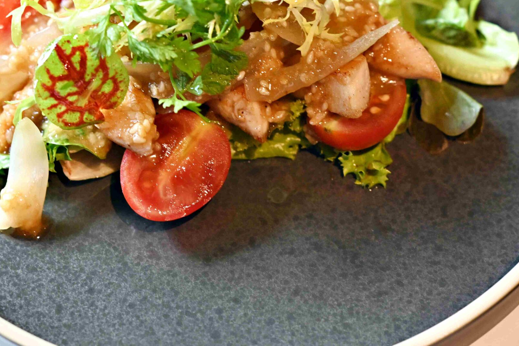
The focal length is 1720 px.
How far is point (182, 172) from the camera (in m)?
0.47
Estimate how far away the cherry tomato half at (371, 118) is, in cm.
48.4
